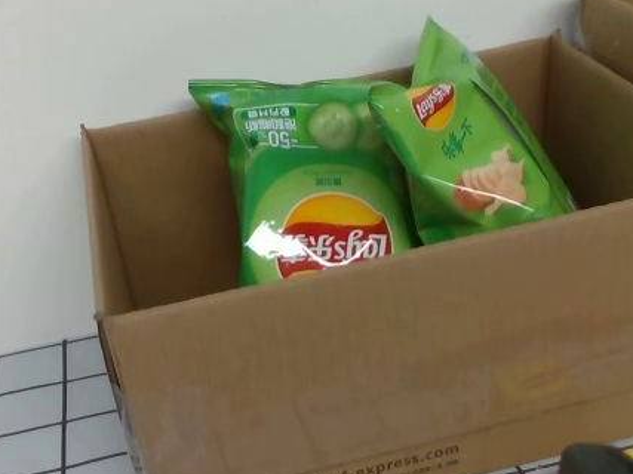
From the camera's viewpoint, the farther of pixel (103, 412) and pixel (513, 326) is pixel (103, 412).
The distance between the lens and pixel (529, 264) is 0.414 meters.
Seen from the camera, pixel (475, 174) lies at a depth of 0.503 meters.
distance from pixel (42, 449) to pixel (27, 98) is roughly 0.216 meters
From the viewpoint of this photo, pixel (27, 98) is 0.545 meters away.
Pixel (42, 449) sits 0.541 meters from the camera.
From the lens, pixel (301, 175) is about 0.532 meters away.
